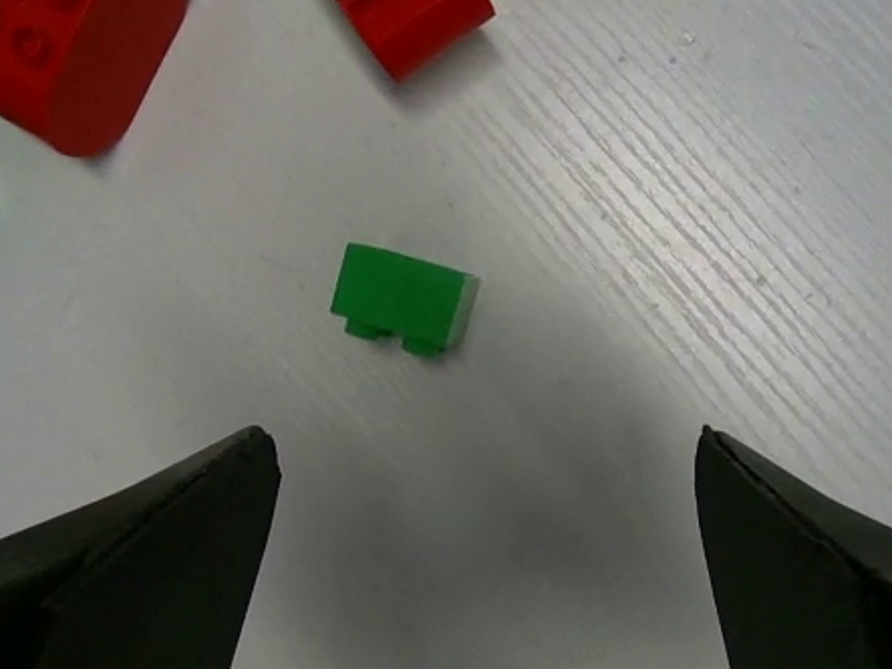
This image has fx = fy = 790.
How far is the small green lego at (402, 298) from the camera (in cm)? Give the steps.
True span ≈ 2.1 cm
Edge pixels: (391, 337), (415, 258)
Span in the image = √((415 - 391)² + (337 - 258)²) = 83 px
Depth = focal length · true span / span in the image = 790 · 2.1 / 83 = 20.0 cm
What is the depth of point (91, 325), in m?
0.243
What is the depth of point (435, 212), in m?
0.231
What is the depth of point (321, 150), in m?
0.232
